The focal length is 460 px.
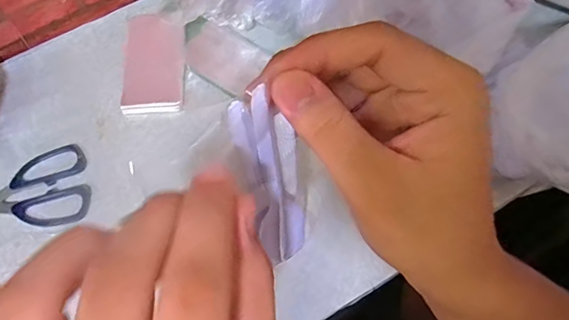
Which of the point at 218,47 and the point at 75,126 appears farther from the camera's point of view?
the point at 218,47

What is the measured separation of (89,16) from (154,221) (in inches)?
19.01

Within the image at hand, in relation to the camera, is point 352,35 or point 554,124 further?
point 554,124

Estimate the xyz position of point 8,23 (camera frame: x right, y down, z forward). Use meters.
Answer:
(-0.301, -0.149, 0.473)

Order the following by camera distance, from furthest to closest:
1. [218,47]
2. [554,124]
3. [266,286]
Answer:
1. [218,47]
2. [554,124]
3. [266,286]

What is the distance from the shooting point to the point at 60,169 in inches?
17.98

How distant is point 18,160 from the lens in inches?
18.05

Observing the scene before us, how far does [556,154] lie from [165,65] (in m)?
0.397

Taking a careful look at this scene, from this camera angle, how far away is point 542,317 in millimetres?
235

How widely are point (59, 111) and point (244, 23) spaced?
227mm

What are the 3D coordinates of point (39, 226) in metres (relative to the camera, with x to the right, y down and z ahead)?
(-0.240, 0.066, 0.431)

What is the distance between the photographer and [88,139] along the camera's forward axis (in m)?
0.475

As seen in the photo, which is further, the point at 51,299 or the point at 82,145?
the point at 82,145

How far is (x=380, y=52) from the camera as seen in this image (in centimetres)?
17.7

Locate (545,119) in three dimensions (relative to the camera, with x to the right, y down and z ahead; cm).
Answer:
(23.1, -3.7, 43.2)

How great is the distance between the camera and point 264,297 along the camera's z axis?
16.0 cm

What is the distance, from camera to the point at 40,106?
0.488 meters

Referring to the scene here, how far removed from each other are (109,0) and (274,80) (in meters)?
0.443

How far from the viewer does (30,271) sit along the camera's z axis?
4.82 inches

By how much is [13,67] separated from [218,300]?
19.70 inches

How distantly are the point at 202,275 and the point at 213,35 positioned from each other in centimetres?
45.0

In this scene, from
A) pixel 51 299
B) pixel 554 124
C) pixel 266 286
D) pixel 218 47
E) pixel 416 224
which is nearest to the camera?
pixel 51 299

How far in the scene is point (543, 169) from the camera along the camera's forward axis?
43.9 cm
